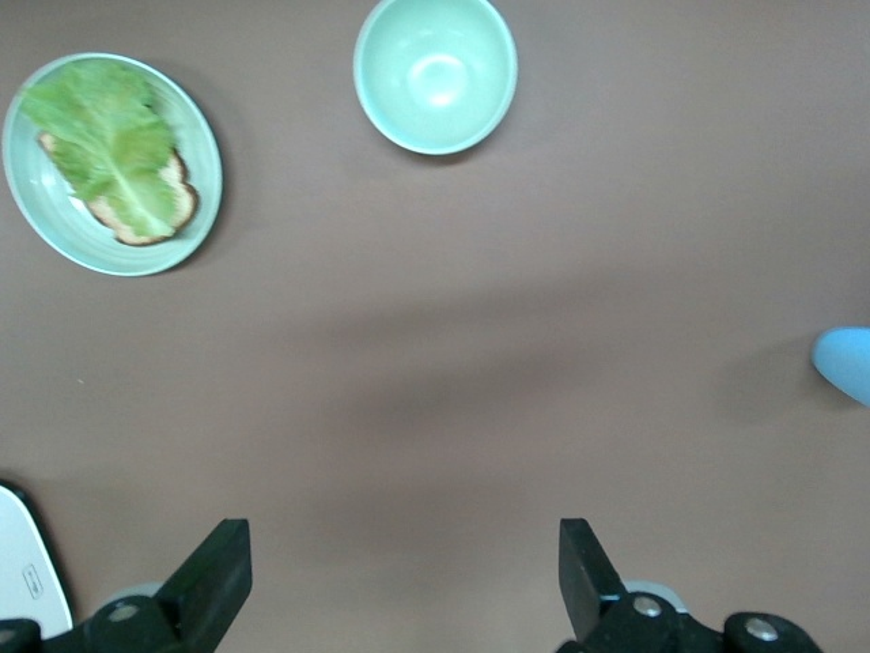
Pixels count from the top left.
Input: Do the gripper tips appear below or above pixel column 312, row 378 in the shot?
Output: Below.
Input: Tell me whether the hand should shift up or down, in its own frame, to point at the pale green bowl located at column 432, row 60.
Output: Up.
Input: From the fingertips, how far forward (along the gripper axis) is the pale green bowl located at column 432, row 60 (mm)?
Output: Around 338 millimeters.
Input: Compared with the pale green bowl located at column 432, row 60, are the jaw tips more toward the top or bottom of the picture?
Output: Bottom.
